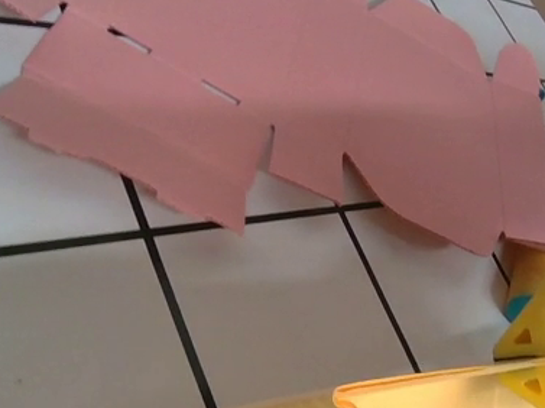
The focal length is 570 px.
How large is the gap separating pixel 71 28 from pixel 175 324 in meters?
0.135

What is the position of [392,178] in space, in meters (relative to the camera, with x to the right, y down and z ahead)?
(0.062, -0.013, 0.295)

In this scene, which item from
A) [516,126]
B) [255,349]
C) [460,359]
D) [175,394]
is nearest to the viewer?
[175,394]

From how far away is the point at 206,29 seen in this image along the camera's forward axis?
296 mm

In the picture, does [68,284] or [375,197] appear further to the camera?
[375,197]

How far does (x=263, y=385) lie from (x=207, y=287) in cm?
4.2

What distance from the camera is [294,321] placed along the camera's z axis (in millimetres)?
226

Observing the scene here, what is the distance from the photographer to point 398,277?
0.270 metres

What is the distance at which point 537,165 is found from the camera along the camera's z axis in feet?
1.184

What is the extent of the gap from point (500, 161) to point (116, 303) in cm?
25.9

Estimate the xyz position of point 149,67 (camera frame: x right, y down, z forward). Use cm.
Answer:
(-5.3, -5.9, 26.2)

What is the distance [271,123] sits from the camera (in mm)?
281

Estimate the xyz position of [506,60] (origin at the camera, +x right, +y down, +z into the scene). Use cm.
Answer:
(16.9, -10.3, 41.1)

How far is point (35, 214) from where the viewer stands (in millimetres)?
199

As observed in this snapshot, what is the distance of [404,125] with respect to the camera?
330mm

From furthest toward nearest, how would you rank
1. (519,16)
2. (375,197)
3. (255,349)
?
1. (519,16)
2. (375,197)
3. (255,349)

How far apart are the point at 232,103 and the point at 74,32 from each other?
0.237ft

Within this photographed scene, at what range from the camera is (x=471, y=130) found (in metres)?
0.360

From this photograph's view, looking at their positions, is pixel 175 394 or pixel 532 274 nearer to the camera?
pixel 175 394

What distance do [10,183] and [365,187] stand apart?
0.165 m

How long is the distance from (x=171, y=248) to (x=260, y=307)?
0.041 m

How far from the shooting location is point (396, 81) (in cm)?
35.4

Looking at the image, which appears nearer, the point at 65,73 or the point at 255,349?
the point at 255,349
